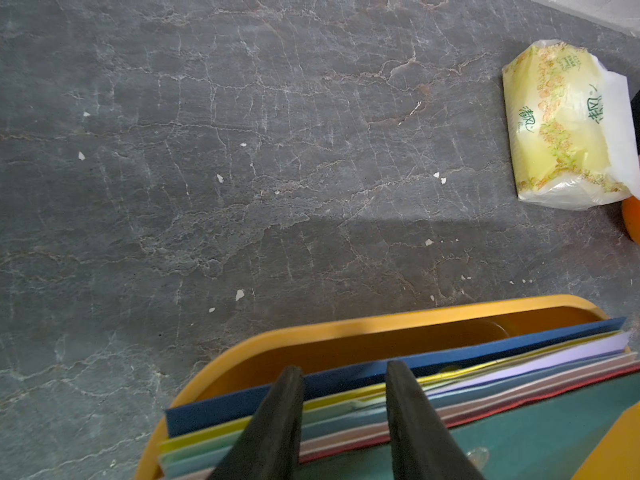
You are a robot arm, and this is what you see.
The dark stone table located at (x=209, y=167) is farther from the camera than the navy envelope located at (x=231, y=411) by 83 mm.
As far as I can tell, the tissue packet located at (x=563, y=125) is 197 mm from the camera.
The photo places the spot at (x=464, y=159) at a depth of 216 mm.
Of the spot at (x=539, y=64) and the spot at (x=25, y=391), the one with the larger depth is the spot at (x=539, y=64).
Looking through the camera, the spot at (x=344, y=262) is about 182 mm away.
The camera sees the spot at (x=217, y=332) at a depth of 162 mm.
